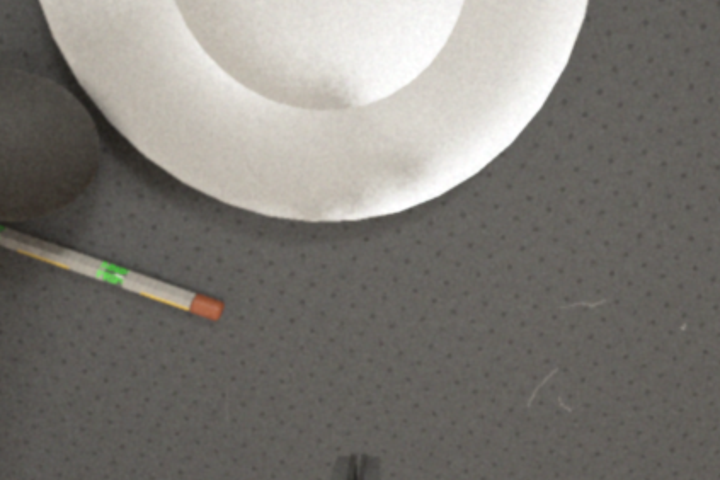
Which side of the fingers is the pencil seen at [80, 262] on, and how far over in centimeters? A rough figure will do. 13cm to the left
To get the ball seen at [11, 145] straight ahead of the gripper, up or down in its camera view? up
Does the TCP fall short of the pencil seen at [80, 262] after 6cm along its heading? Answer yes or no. yes
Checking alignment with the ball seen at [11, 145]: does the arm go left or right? left
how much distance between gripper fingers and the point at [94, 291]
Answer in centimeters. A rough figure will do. 19cm
